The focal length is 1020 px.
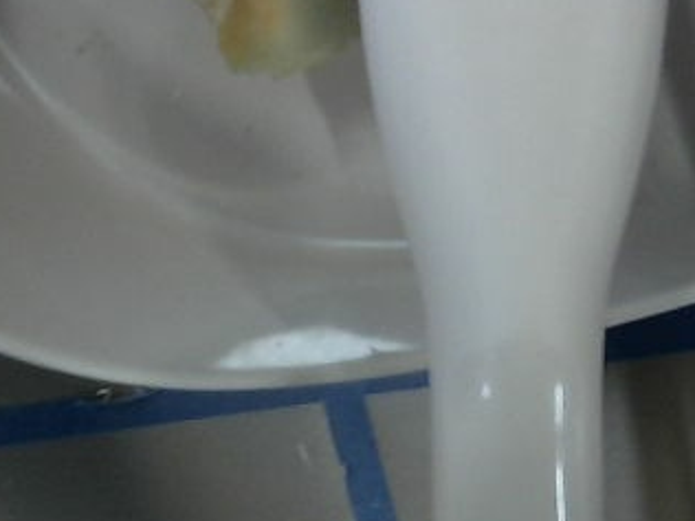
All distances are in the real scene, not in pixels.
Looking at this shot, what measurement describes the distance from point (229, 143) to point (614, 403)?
0.303 ft

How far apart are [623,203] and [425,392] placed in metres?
0.09

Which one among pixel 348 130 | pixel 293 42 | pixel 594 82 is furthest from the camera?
pixel 348 130

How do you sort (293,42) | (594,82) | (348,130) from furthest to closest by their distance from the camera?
(348,130) > (293,42) > (594,82)

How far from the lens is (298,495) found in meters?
0.23

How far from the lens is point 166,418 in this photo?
235 mm

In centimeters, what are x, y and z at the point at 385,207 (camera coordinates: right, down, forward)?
(0.7, -1.0, 19.7)

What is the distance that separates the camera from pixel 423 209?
0.419 ft

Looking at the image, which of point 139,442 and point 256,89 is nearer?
point 256,89

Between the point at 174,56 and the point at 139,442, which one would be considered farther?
the point at 139,442

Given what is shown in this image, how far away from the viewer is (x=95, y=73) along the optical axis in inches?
8.40

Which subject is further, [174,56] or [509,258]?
[174,56]

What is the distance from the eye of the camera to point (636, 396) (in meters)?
0.20

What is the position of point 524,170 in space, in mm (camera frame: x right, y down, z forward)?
(21, -11, 121)

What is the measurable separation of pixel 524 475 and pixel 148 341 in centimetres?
7.9

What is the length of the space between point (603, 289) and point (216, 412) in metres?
0.12

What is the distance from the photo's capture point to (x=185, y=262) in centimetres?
20.3

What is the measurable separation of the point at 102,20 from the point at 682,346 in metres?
0.13

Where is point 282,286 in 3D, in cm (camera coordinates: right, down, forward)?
(-1.2, 0.5, 19.6)

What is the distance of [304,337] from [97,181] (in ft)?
0.19

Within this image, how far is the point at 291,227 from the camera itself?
205 millimetres

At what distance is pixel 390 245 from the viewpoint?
0.20m

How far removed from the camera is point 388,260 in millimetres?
193
